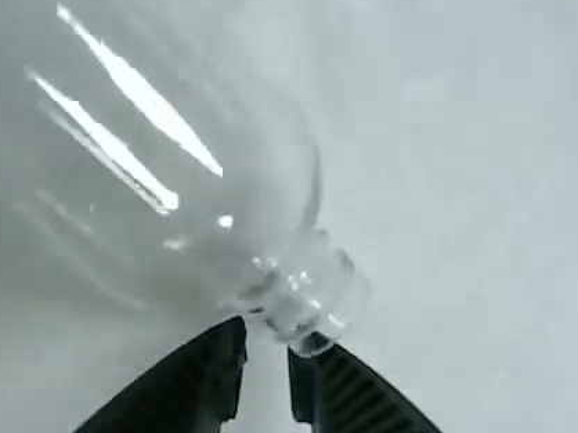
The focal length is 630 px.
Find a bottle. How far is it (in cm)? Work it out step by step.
Location: (29, 83)
Edge pixels: (43, 253), (168, 12)
Apparent size = √((168 − 43)² + (253 − 12)²) = 271 px
True size ≈ 5.3 cm
Depth = focal length × true size / apparent size = 630 × 5.3 / 271 = 12.3 cm
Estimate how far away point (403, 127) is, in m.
0.12
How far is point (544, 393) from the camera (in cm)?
15.1
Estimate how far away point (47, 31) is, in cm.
11.4
